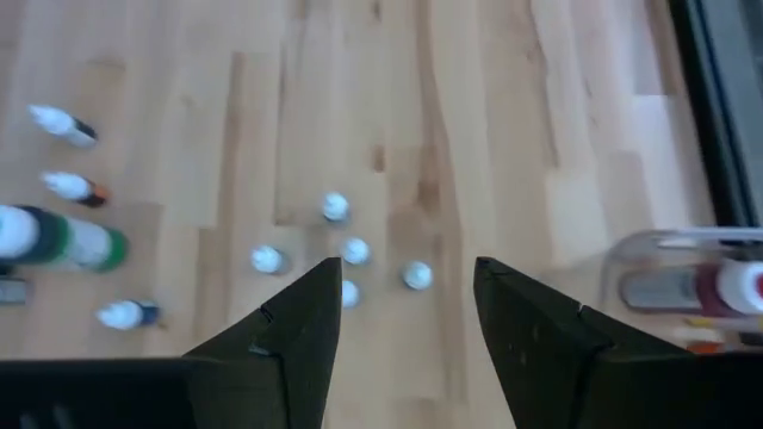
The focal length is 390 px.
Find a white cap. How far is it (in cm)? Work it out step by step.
Position in the image: (19, 228)
Edges: (19, 209), (19, 255)
Apparent span = 255 - 209 = 46 px
Physical span ≈ 2.5 cm
Depth = focal length × physical span / apparent span = 390 × 2.5 / 46 = 21.2 cm
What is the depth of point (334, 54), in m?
0.34
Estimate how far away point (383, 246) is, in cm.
30.1
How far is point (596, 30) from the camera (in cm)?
35.6
